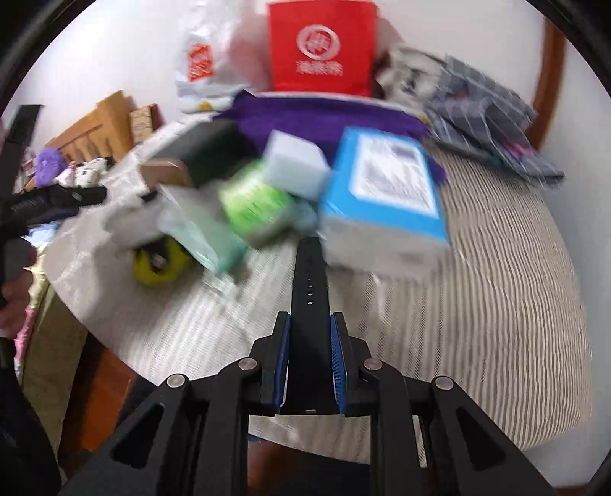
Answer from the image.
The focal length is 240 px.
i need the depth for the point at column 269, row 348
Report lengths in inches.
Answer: 3.4 inches, roughly.
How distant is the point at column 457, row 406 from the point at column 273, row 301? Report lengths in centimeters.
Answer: I get 15.2 centimeters.
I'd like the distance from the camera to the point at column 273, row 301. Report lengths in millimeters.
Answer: Maybe 183 millimeters.
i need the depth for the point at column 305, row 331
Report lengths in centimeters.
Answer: 11.7 centimeters.
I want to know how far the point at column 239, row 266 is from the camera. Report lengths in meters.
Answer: Somewhere near 0.203 meters.
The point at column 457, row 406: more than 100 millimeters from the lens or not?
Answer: no
